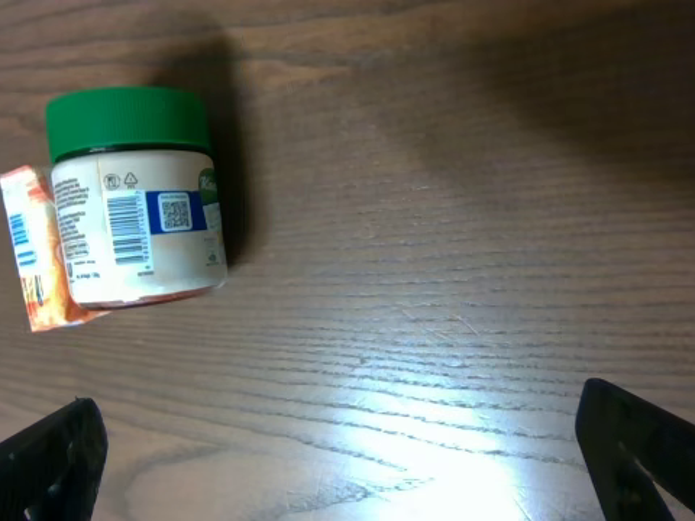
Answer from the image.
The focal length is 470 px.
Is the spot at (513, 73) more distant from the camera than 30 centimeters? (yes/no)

No.

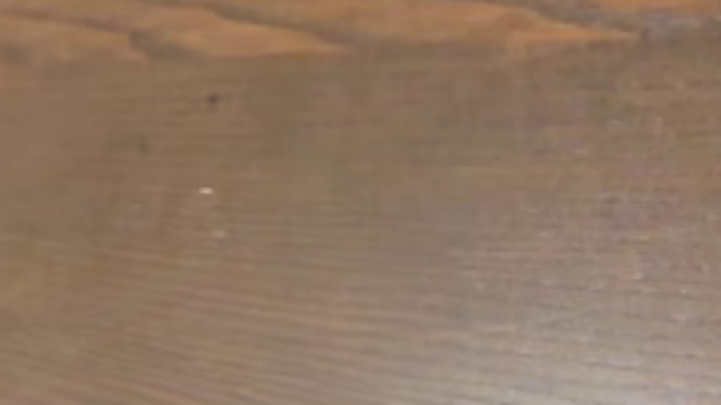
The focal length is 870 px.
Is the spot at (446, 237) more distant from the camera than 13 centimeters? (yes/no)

Yes.

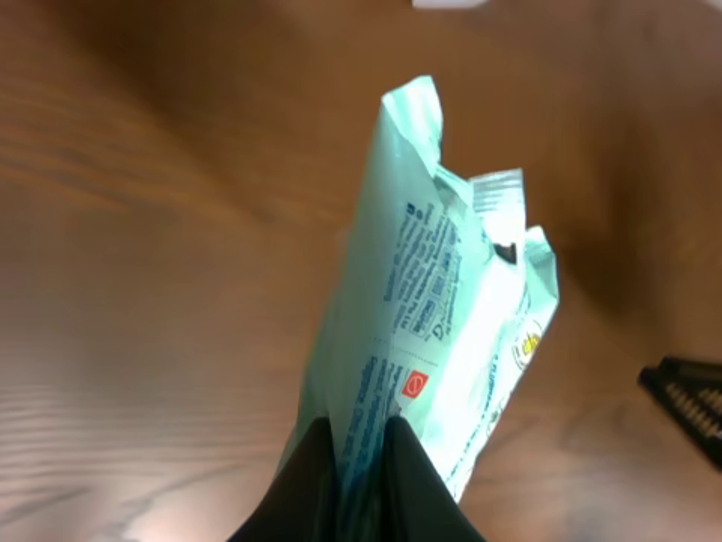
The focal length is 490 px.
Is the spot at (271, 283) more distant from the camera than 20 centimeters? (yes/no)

Yes.

